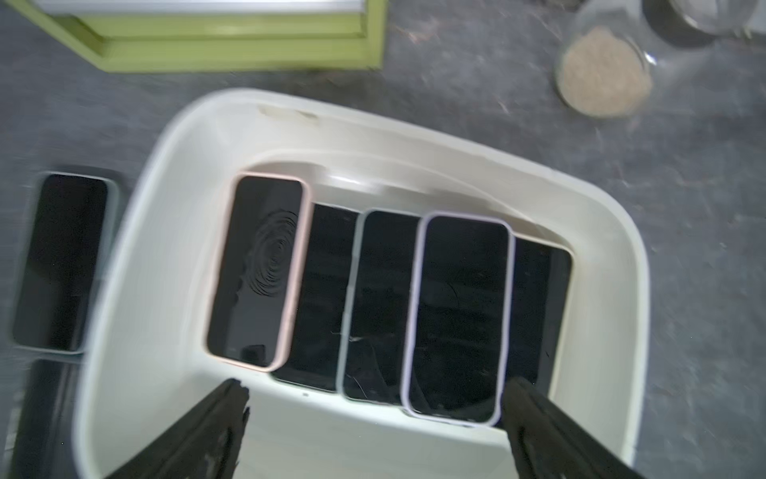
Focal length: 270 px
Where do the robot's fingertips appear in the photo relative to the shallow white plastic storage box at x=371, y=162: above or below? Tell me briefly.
In the photo, the robot's fingertips are below the shallow white plastic storage box at x=371, y=162.
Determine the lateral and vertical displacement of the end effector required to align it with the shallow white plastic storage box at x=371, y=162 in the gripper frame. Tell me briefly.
Approximately 0.6 centimeters left and 3.9 centimeters up.
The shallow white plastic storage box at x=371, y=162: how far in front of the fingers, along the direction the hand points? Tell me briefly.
About 17.5 centimeters, forward only.
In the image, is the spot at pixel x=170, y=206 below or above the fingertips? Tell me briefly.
The spot at pixel x=170, y=206 appears above the fingertips in the image.
